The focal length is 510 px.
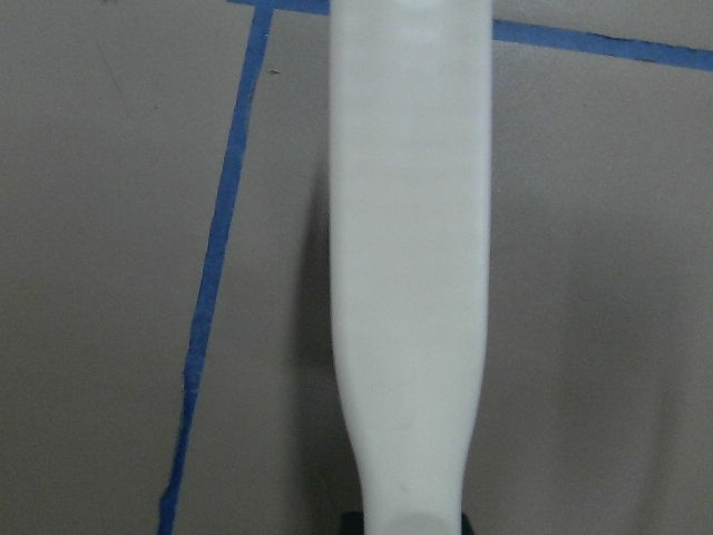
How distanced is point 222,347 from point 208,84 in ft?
0.446

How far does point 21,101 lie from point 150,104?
0.234 ft

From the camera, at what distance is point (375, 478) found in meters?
0.121

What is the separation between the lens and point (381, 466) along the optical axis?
0.120m

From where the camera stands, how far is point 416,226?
0.118 m

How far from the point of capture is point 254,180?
263mm

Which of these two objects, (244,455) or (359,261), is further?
(244,455)

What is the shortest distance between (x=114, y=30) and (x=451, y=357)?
25.9 cm

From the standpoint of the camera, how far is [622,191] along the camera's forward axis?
251 mm

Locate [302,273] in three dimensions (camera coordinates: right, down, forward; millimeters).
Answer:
(-28, 4, 260)

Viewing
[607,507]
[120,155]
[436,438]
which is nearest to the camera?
[436,438]

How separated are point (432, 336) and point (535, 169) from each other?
0.544 feet

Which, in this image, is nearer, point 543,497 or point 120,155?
point 543,497

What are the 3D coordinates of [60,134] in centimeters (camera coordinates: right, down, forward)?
(-15.7, -6.9, 27.1)

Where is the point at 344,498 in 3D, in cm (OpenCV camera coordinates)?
(-0.6, 11.5, 25.4)

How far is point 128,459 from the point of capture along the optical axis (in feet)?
0.862

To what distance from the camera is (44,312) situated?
269mm

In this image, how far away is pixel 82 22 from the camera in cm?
27.3

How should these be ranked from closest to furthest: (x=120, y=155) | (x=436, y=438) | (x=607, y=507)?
1. (x=436, y=438)
2. (x=607, y=507)
3. (x=120, y=155)

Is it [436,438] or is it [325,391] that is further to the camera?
[325,391]

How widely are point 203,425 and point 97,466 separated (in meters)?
0.060

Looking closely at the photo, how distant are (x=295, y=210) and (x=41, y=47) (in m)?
0.164

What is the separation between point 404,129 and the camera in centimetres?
11.7
